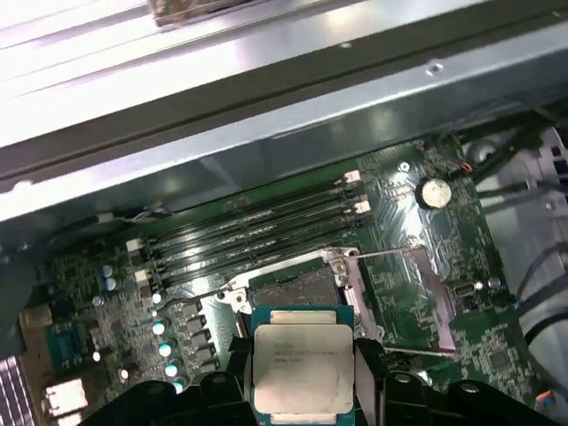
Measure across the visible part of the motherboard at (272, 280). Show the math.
Physical size ~ 31.2 cm
Opposite edges: (44, 290), (501, 271)
Apparent size = sqrt((501 - 44)**2 + (290 - 271)**2) = 457 px
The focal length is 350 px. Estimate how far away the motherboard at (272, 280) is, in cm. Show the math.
Depth = focal length * physical size / apparent size = 350 * 31.2 / 457 = 23.9 cm
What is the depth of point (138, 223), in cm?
23.6
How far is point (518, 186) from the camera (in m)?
0.259
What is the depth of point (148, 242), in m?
0.233
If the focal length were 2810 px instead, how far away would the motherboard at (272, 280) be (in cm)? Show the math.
Depth = focal length * physical size / apparent size = 2810 * 31.2 / 457 = 191.8 cm
